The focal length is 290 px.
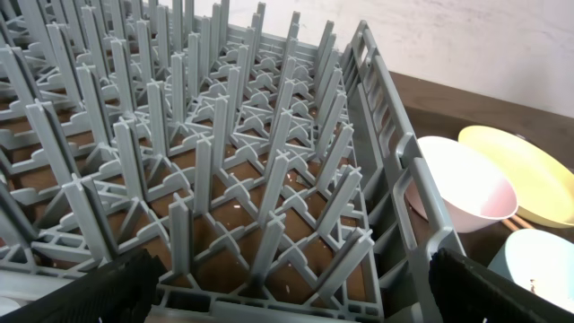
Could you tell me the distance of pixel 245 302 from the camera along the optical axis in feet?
0.637

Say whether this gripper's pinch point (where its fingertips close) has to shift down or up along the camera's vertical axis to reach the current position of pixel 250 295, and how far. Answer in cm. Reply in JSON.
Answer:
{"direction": "down", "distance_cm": 5.9}

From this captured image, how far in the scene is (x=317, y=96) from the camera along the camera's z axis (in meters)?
0.403

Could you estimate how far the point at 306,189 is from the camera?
0.271 meters

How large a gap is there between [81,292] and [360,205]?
249 mm

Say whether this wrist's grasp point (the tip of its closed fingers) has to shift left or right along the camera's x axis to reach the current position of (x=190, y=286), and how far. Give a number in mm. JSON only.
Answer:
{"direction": "left", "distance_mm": 66}

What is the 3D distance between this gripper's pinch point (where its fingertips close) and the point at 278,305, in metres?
0.122

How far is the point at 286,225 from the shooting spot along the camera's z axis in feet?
0.839

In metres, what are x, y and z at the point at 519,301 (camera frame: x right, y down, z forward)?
(0.050, 0.030, 0.062)

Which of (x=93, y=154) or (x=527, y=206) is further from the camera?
(x=527, y=206)

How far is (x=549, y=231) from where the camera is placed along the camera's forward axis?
347 millimetres

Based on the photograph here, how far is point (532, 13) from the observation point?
1.676ft

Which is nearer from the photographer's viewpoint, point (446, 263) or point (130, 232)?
point (446, 263)

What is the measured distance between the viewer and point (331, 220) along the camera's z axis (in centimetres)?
23.8

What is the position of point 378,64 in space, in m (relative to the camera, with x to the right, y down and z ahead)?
(0.105, -0.116, 0.342)

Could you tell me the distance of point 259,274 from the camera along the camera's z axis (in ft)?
0.648

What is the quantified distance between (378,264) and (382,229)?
30 mm

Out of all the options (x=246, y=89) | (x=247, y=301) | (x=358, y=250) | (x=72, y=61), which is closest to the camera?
(x=358, y=250)

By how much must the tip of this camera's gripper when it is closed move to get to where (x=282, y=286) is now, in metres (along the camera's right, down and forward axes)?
(-0.004, 0.059, 0.121)

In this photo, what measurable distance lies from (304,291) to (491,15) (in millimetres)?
583

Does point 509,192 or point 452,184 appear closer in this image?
point 509,192

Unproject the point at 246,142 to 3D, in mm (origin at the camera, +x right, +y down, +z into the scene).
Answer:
(-44, -20, 298)

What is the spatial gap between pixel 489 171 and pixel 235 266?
30.2 centimetres

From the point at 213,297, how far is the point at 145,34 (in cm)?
26.5

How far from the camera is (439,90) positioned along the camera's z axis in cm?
57.8

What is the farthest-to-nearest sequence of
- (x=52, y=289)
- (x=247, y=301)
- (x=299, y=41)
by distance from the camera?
(x=299, y=41), (x=247, y=301), (x=52, y=289)
